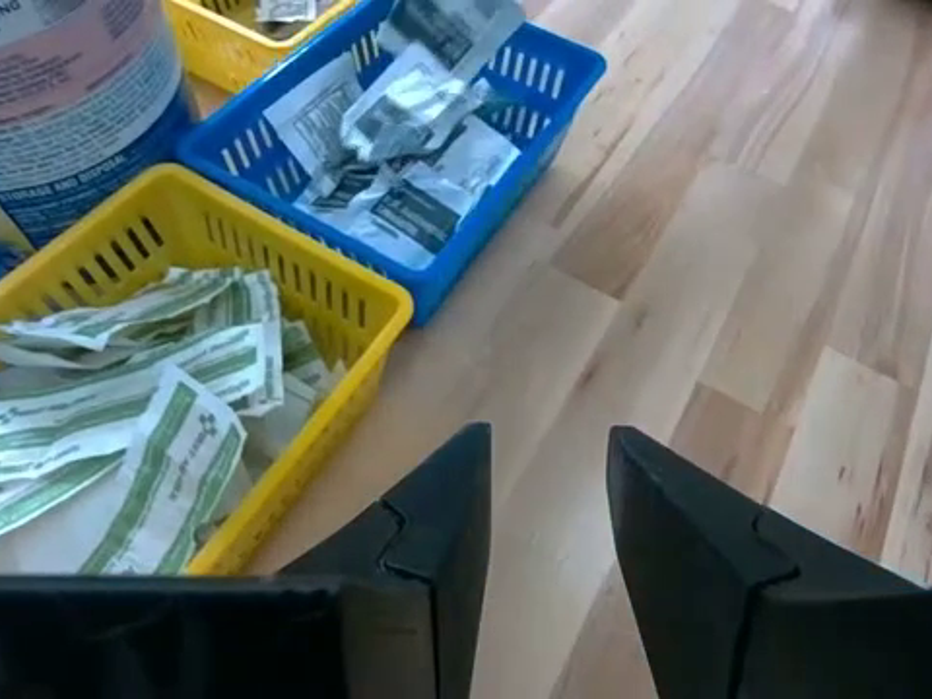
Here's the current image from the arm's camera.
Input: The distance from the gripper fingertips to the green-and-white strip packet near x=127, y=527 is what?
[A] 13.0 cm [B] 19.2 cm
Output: [A] 13.0 cm
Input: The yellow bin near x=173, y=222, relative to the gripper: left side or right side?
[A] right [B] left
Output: [B] left
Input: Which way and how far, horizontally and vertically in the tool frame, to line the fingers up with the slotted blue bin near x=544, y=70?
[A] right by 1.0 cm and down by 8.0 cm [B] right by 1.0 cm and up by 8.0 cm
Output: [B] right by 1.0 cm and up by 8.0 cm
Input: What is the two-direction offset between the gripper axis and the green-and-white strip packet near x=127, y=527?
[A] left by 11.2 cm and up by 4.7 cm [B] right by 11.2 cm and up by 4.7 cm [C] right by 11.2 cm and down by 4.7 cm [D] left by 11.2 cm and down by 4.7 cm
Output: [D] left by 11.2 cm and down by 4.7 cm
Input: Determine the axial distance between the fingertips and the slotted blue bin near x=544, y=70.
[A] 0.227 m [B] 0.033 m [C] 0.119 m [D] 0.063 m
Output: [A] 0.227 m
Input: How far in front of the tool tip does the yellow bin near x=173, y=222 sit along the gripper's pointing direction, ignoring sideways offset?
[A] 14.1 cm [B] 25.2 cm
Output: [A] 14.1 cm
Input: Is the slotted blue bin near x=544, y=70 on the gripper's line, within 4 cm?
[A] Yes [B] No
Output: [B] No
